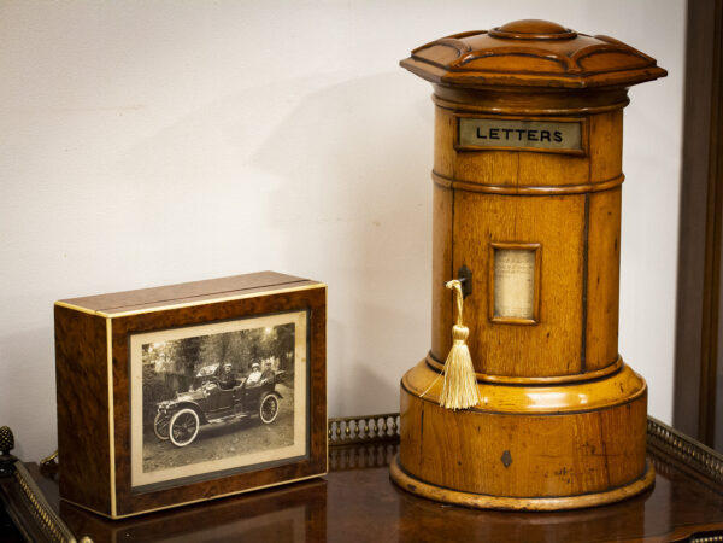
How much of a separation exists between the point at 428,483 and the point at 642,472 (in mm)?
293

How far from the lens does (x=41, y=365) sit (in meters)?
1.69

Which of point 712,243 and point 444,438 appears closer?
point 444,438

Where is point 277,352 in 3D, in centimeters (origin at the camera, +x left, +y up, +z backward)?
(11, -11, -156)

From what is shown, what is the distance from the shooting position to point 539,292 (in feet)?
4.81

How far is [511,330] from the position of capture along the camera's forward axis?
1.48 m

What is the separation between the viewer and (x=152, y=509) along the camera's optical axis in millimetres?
1486

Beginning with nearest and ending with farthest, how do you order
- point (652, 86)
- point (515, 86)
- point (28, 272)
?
point (515, 86)
point (28, 272)
point (652, 86)

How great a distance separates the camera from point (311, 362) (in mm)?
1585

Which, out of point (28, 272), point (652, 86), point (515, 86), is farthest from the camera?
point (652, 86)

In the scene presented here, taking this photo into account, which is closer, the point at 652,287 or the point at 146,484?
the point at 146,484

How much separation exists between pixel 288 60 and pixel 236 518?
69 centimetres

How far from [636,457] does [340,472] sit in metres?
0.41

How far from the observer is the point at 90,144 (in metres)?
1.66

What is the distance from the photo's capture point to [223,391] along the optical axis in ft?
4.98

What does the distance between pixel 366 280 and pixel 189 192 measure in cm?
33

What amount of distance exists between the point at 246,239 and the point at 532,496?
1.95 feet

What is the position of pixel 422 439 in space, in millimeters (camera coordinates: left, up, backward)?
(-80, -222, -1530)

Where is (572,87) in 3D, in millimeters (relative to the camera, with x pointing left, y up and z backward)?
(-251, 219, -1377)

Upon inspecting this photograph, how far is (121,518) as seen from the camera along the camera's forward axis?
4.82 ft

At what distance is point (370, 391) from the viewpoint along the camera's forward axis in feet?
6.25

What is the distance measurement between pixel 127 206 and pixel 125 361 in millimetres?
340

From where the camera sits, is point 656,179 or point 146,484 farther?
point 656,179
